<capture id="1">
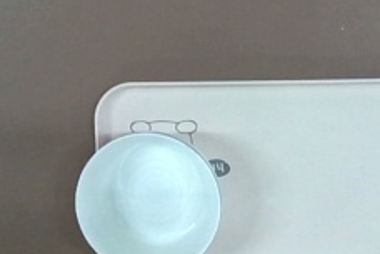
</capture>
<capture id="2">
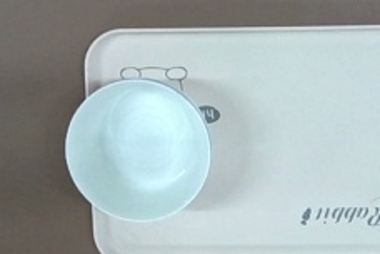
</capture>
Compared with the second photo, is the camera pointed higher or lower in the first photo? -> higher
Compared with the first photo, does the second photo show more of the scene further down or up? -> down
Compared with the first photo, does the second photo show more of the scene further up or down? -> down
